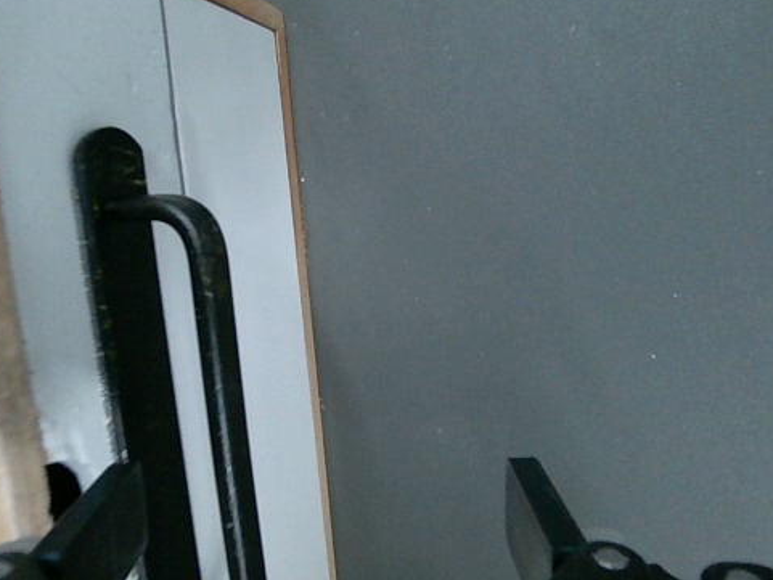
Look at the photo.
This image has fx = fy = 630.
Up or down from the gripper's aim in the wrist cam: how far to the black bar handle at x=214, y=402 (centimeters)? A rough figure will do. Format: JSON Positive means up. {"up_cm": 2}
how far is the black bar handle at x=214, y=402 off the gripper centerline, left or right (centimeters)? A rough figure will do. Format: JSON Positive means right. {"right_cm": -4}
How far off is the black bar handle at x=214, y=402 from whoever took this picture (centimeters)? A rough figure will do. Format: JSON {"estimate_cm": 19}
